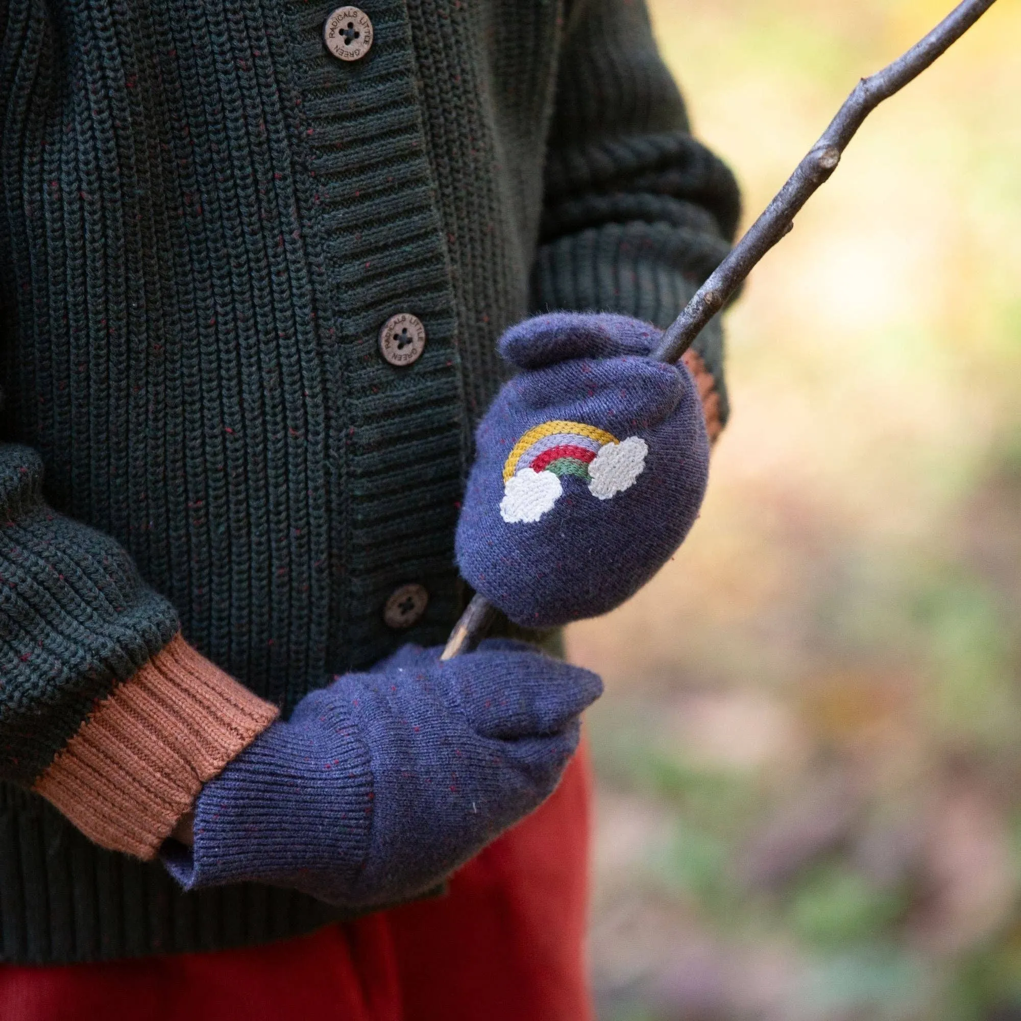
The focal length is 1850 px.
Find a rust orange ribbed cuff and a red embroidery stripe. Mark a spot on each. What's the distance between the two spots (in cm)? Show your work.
Rust orange ribbed cuff: pixel (152, 750), depth ~ 58.8 cm
Red embroidery stripe: pixel (559, 453), depth ~ 57.9 cm
Difference in the image plane ~ 16.0 cm
Depth difference = 58.8 - 57.9 = 0.9 cm
Distance = sqrt(difference in the image plane**2 + depth difference**2) = sqrt(16.0**2 + 0.9**2) = 16.0 cm
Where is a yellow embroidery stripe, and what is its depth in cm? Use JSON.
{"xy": [551, 432], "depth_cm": 58.2}
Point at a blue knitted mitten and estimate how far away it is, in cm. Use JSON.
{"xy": [390, 775], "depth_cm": 59.2}
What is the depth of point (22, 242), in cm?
58.8
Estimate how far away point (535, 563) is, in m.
0.59
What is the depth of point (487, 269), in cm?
66.7
